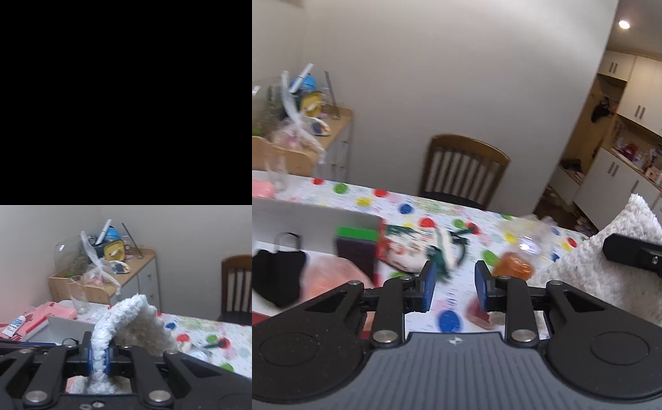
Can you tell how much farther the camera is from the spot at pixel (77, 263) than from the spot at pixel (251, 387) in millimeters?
~930 millimetres

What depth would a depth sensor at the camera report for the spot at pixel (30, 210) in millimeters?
~810 millimetres

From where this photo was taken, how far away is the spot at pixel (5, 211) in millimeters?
~696 millimetres

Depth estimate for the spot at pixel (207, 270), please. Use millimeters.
~1179 millimetres

